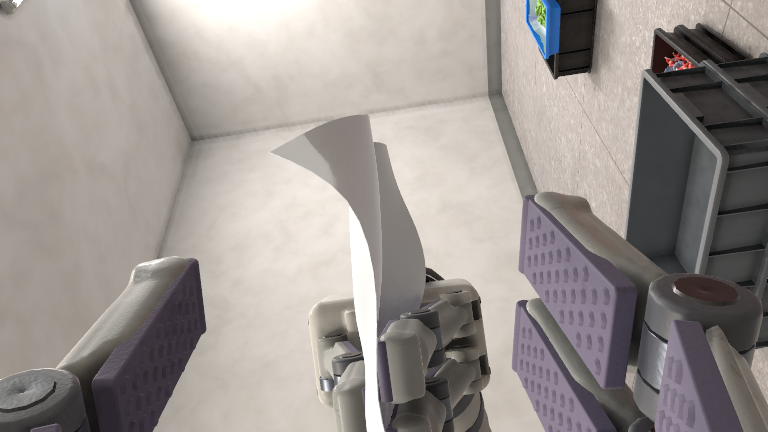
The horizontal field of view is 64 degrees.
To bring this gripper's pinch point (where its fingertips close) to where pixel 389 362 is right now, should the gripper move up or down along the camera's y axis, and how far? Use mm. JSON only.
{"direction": "down", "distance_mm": 22}

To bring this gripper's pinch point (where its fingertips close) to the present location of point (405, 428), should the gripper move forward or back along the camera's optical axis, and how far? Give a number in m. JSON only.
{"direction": "forward", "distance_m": 0.053}

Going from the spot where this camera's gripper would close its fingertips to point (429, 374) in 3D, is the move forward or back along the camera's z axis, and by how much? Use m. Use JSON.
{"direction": "forward", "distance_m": 0.119}

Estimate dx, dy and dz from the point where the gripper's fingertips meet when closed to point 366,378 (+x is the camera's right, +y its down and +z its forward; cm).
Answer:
(0.0, 2.0, 3.0)

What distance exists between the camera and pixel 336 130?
0.453ft

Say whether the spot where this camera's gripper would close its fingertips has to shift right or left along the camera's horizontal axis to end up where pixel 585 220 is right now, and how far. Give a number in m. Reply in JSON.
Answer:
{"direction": "right", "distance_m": 0.043}

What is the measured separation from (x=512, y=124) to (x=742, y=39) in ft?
11.550

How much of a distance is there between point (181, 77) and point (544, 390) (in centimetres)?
541.7

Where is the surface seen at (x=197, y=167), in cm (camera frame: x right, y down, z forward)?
(-159.0, -41.4, 525.4)

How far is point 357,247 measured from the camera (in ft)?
0.603

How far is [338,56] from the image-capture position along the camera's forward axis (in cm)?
506.9

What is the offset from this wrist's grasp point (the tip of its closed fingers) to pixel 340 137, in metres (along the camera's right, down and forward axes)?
(-0.005, -0.039, 0.009)

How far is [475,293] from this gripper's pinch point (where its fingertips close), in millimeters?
172

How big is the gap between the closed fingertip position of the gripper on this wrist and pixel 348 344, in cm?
14.3

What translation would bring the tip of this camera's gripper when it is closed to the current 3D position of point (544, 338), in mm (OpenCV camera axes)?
(38, 4, 0)

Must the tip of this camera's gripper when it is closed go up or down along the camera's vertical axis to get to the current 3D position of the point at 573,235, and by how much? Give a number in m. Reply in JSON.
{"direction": "up", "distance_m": 0.018}

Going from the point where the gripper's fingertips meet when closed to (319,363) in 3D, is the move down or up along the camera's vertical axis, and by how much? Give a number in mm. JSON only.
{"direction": "down", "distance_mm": 48}

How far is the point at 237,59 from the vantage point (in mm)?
5040

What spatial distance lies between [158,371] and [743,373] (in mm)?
92

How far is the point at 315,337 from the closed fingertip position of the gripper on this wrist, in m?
0.173
